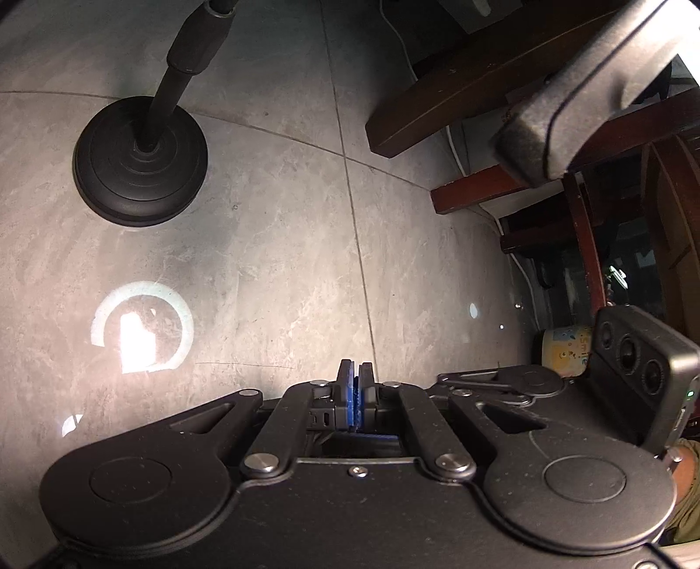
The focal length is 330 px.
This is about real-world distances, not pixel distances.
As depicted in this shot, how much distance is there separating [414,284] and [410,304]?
31 millimetres

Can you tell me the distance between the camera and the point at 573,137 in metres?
0.057

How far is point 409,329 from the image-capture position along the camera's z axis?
0.397m

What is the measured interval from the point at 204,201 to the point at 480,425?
0.811 feet

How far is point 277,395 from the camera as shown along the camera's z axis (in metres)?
0.251

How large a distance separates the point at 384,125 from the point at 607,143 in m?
0.309

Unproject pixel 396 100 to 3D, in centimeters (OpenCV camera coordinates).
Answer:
(4.9, -23.9, 37.0)

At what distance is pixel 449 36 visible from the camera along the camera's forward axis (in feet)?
2.662

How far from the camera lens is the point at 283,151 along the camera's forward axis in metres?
0.305

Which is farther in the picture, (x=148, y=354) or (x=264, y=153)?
(x=264, y=153)

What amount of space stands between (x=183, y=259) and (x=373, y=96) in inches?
15.68

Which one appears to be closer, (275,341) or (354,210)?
(275,341)

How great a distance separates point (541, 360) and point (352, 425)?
0.810m

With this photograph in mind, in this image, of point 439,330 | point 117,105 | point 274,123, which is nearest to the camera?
point 117,105

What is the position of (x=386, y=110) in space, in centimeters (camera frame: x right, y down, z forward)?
(3.7, -23.2, 38.6)

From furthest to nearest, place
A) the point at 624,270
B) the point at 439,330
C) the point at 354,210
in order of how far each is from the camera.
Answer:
the point at 624,270 → the point at 439,330 → the point at 354,210

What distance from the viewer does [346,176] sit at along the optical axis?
368 millimetres

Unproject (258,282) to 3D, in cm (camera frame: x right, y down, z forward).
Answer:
(-8.2, -0.3, 26.0)

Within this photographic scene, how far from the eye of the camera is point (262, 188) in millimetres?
279

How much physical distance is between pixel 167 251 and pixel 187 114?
11.7 centimetres

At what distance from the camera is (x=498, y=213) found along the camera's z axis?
693 millimetres

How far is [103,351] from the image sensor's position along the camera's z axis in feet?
0.527

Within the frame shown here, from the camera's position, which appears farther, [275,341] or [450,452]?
[275,341]
